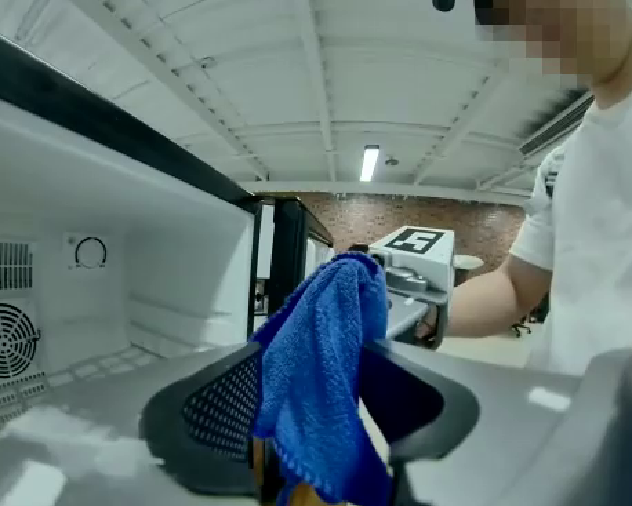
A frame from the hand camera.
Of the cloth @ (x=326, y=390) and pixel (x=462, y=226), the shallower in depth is the cloth @ (x=326, y=390).
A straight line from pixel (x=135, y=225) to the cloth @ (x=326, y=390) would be 31 centimeters long.
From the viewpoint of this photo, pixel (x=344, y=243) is 390 centimeters away.
